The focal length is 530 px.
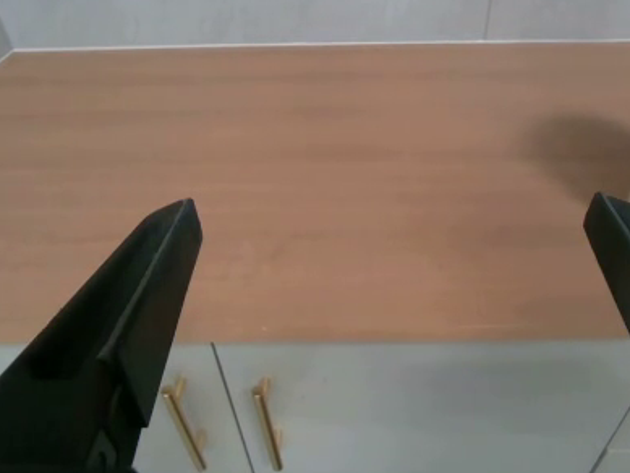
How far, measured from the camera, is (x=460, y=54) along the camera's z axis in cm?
80.9

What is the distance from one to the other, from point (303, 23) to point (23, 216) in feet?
1.685

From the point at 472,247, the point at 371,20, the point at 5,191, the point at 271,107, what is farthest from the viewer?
the point at 371,20

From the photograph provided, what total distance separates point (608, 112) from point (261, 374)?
54.1cm

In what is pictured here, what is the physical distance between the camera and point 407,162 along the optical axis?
58.4cm

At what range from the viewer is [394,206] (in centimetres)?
52.4

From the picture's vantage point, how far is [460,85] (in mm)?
728

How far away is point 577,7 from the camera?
0.796m

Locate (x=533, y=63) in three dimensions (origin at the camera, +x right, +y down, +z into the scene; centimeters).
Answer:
(33.2, -26.3, 77.1)

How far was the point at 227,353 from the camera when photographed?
42.7 cm

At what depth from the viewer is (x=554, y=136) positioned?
1.999 ft

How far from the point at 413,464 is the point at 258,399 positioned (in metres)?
0.236

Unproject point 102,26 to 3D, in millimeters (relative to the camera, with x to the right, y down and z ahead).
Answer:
(-338, -337, 865)

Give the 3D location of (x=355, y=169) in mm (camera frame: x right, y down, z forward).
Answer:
(45, -75, 578)

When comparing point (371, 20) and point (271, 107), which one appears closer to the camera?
point (271, 107)

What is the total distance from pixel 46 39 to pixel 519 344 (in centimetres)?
86.6

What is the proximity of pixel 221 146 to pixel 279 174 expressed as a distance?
3.70 inches

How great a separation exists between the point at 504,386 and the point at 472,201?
18.2 cm

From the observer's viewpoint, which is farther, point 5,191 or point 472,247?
point 5,191

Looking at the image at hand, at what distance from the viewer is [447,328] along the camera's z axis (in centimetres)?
40.7

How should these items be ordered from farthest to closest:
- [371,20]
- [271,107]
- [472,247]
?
1. [371,20]
2. [271,107]
3. [472,247]

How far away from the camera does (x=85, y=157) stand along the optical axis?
0.628 m

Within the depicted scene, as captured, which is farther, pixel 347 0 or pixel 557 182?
pixel 347 0
